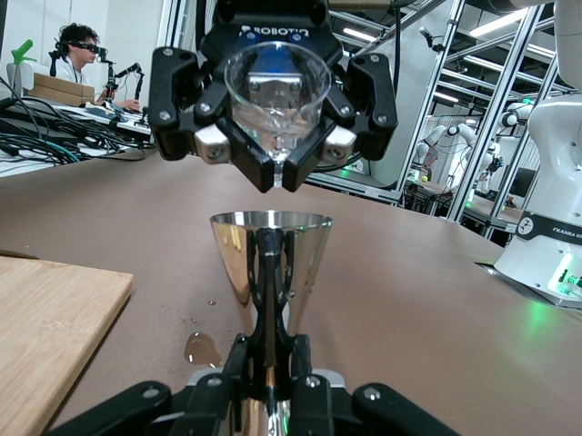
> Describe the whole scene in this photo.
Two black grippers face each other over a brown work surface, the upper one holding a clear container above a shiny metal jigger held by the lower one. A wooden board lies to the left and a small puddle of liquid sits on the table. In the background are a person in dark eyewear, a tangle of cables, and white robot arms among metal frames.
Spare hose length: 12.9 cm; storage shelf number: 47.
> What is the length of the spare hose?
12.9 cm
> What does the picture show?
A robot gripper holds a clear container above a polished metal jigger gripped by another set of black fingers in a robotics lab.
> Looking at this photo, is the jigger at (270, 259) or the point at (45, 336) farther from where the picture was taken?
point at (45, 336)
